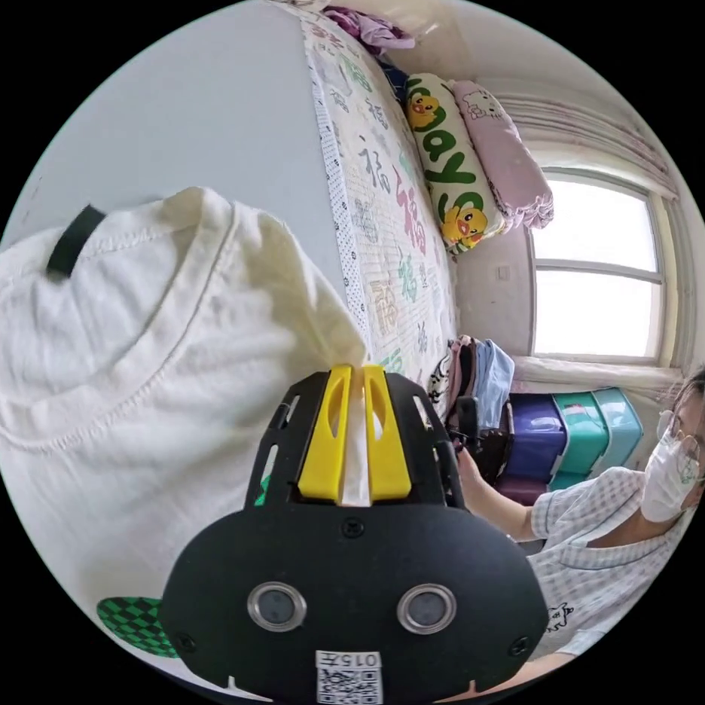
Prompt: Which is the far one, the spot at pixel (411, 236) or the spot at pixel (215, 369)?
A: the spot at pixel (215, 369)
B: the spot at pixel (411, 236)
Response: B

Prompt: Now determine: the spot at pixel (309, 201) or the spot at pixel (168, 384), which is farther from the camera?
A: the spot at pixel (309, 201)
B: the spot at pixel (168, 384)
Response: A

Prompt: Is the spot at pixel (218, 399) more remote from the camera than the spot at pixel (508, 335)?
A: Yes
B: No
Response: B

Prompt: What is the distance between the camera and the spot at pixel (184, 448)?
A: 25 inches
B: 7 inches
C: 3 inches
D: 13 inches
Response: C

